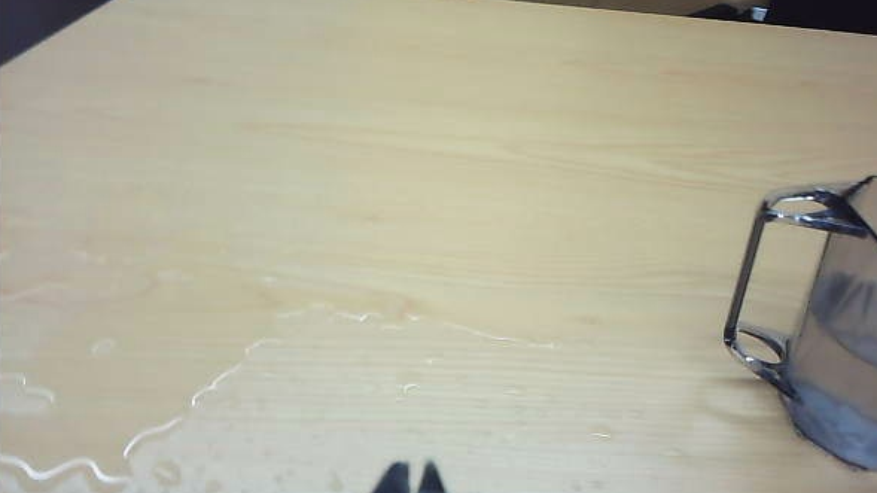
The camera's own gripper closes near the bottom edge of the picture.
Do we move right or left to line up with the thin spilled puddle?
left

what's the side-to-side gap from the fingers to the mug
I need it in m.
right by 0.148 meters

What's the depth to the mug, in m?
0.255 meters

